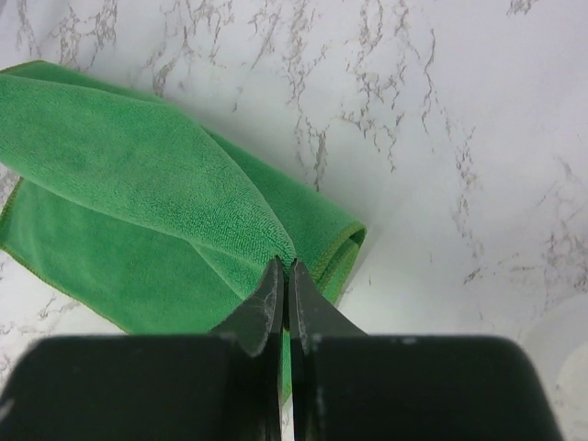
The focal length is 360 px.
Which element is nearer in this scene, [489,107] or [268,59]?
[489,107]

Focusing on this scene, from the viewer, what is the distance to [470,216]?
0.748 ft

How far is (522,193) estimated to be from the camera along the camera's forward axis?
0.221m

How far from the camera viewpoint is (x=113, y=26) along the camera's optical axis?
12.15 inches

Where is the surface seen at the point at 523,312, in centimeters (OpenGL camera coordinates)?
(14.2, -5.6, -21.8)

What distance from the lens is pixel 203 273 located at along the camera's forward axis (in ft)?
0.866

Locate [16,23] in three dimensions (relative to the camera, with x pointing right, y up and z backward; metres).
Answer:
(-0.262, 0.188, -0.339)

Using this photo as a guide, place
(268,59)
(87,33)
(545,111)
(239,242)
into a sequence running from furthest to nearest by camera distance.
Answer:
(87,33)
(268,59)
(545,111)
(239,242)

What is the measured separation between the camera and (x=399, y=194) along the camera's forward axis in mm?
240

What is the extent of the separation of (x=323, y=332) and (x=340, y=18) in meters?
0.246

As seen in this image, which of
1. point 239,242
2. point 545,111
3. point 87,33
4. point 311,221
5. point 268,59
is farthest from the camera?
point 87,33

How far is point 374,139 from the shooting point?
0.807 ft

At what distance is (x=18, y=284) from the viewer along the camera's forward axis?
32.6cm

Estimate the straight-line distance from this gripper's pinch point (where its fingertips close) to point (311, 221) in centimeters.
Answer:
5.5

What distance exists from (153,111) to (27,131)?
76mm

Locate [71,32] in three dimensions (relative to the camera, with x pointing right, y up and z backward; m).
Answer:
(-0.200, 0.170, -0.321)

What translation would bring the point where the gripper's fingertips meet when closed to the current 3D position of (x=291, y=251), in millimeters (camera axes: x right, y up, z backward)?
(2, 8, -1)

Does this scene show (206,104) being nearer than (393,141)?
No

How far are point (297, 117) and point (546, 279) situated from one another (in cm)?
19.2

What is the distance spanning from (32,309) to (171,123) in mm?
236

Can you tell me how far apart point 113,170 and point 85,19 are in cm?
20.7

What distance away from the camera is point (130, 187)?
0.635 ft

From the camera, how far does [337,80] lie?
0.254 metres

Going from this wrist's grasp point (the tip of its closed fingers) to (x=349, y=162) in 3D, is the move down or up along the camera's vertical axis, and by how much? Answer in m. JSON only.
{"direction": "up", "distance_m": 0.062}

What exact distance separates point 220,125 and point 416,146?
0.145 m

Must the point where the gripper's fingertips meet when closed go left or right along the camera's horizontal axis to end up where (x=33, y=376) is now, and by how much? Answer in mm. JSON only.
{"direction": "left", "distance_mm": 22}

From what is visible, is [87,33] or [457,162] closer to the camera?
[457,162]
